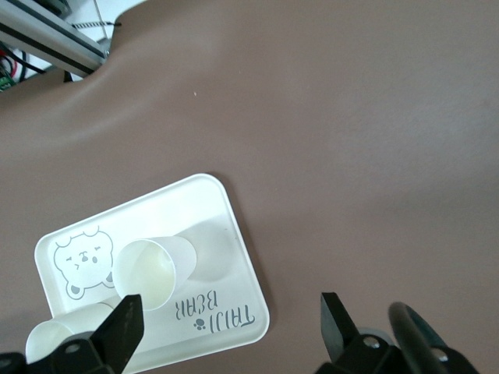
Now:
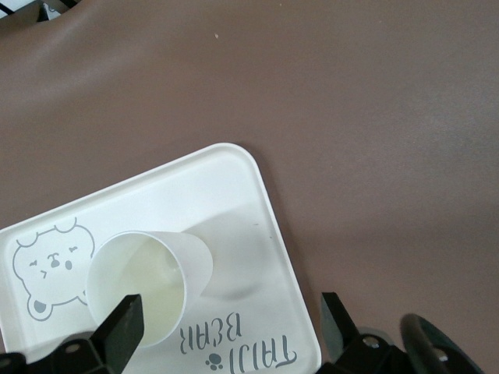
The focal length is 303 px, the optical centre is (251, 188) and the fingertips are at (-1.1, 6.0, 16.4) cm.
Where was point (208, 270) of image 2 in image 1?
[193, 261]
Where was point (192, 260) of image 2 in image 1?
[181, 255]
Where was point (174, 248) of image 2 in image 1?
[168, 249]
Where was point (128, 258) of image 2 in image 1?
[137, 256]
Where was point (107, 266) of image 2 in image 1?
[124, 263]
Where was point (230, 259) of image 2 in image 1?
[208, 254]
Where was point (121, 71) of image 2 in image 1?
[127, 119]
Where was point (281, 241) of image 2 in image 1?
[242, 241]
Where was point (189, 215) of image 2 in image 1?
[179, 223]
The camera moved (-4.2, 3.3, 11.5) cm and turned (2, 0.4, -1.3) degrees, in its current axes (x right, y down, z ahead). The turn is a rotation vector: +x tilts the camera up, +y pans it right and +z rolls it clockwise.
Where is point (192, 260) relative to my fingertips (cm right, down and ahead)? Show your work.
Match in image 1: (181, 255)
Lens distortion: small, but the parallax is too slight for a reliable depth
Depth ≈ 22.6 cm
Right of the camera = (x − centre x) × depth / focal length = (192 − 251) × 22.6 / 303 = -4.4 cm
Down from the camera = (y − centre y) × depth / focal length = (260 − 188) × 22.6 / 303 = 5.4 cm
From the fingertips = (right, down, depth) − fingertips = (-4.4, 5.4, 22.6) − (-1.1, 6.0, 16.4) = (-3.3, -0.6, 6.2) cm
If I closed now, would that point be between the fingertips? no
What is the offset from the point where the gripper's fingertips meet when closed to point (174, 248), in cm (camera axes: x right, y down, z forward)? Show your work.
Match in image 1: (168, 249)
Lens distortion: small, but the parallax is too slight for a reliable depth
Depth ≈ 20.8 cm
Right of the camera = (x − centre x) × depth / focal length = (174 − 251) × 20.8 / 303 = -5.3 cm
Down from the camera = (y − centre y) × depth / focal length = (248 − 188) × 20.8 / 303 = 4.1 cm
From the fingertips = (right, down, depth) − fingertips = (-5.3, 4.1, 20.8) − (-1.1, 6.0, 16.4) = (-4.2, -1.9, 4.4) cm
If I closed now, would that point be between the fingertips? no
